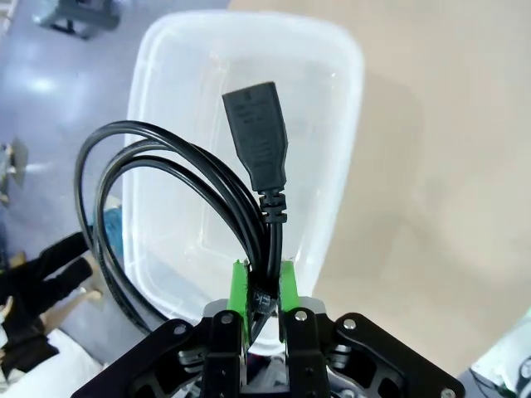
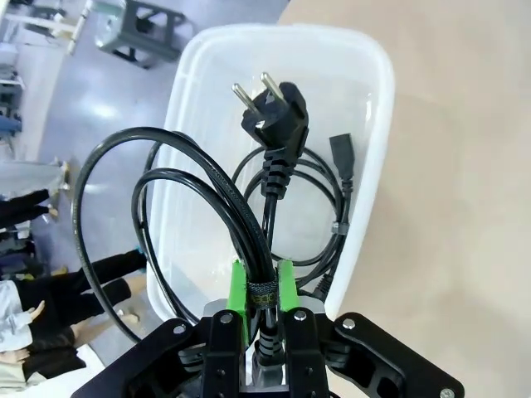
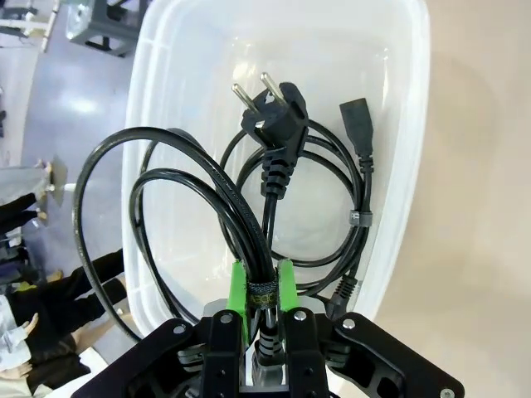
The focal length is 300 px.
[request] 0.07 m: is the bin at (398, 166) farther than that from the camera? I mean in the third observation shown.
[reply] yes
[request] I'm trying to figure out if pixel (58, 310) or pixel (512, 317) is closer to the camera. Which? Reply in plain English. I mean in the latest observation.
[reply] That's pixel (512, 317).
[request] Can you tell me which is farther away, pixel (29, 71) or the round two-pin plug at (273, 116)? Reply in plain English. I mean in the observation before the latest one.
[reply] Pixel (29, 71) sits farther back.
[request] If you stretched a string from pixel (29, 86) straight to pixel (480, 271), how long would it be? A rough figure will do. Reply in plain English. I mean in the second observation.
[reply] Best guess: 4.28 m.
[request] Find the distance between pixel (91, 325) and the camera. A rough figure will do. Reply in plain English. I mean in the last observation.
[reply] Maybe 1.59 m.
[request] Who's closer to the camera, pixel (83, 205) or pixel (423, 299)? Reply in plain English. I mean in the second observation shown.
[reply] It looks like pixel (423, 299) is nearer.
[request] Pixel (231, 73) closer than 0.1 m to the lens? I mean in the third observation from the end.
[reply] no
